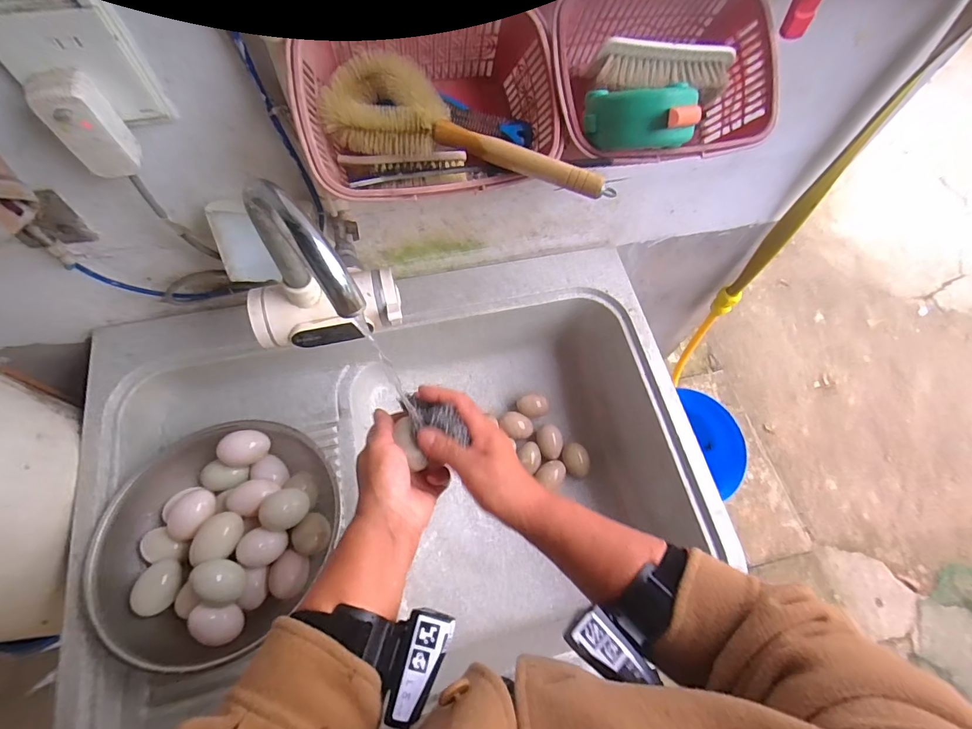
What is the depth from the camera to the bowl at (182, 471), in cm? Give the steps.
Edges: (88, 544), (332, 542)
Real size across the line of sight ≈ 30.2 cm
Size in pixels = √((332 - 88)² + (544 - 542)²) = 244 px
Focal length ≈ 440 px
Depth = focal length · real size / size in pixels = 440 · 30.2 / 244 = 54.5 cm
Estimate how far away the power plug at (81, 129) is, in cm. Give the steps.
Edges: (41, 72), (135, 174)
Real size across the line of sight ≈ 11.7 cm
Size in pixels = √((135 - 41)² + (174 - 72)²) = 139 px
Depth = focal length · real size / size in pixels = 440 · 11.7 / 139 = 37.0 cm
